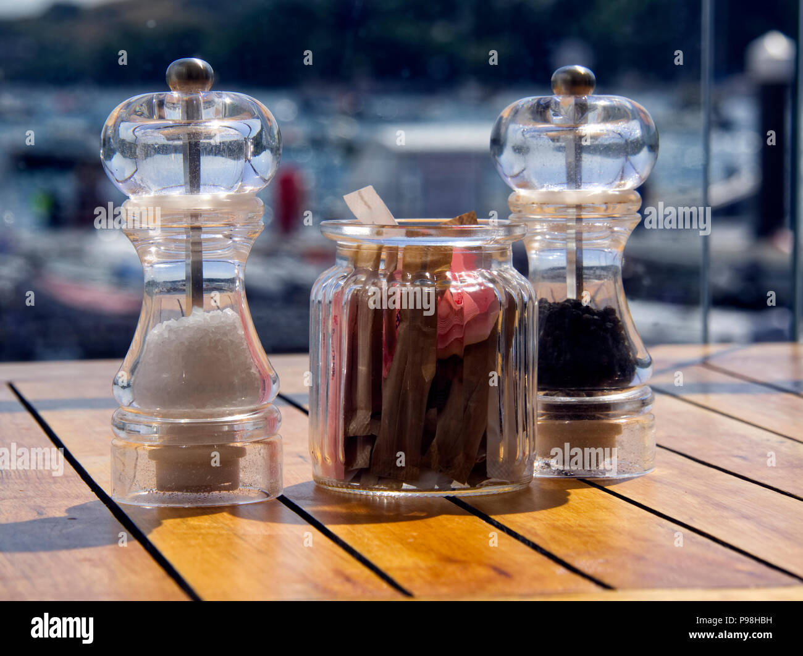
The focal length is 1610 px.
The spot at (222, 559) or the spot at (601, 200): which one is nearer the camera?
spot at (222, 559)
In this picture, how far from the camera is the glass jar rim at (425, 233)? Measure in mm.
525
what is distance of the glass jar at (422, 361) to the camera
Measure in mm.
520
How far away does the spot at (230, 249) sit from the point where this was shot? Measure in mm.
538
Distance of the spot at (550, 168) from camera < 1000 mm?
Yes.
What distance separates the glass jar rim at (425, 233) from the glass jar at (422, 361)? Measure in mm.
42
